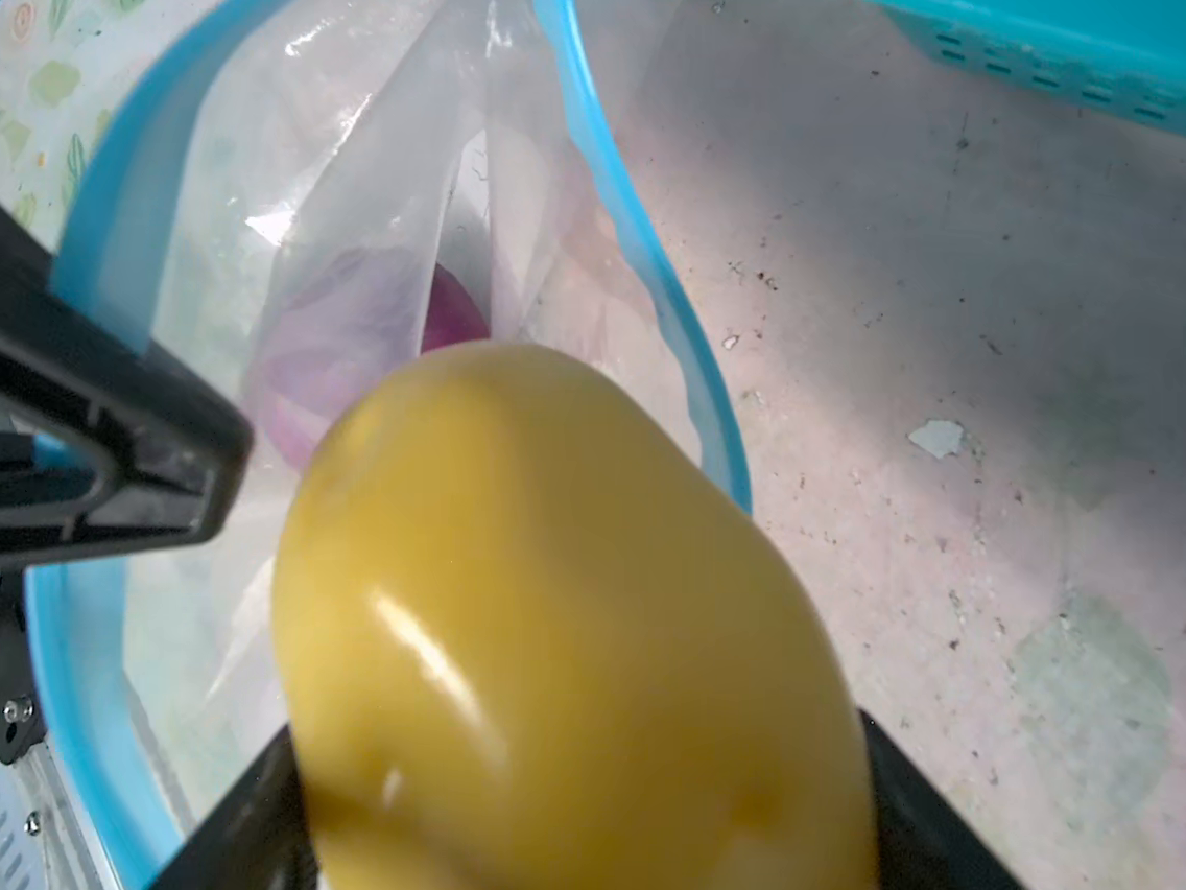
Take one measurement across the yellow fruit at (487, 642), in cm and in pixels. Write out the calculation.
Actual size ≈ 6.3 cm
Edges: (275, 642), (830, 642)
Apparent size = 830 - 275 = 555 px
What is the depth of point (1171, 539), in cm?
16.2
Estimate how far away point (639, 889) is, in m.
0.066
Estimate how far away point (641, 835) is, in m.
0.067
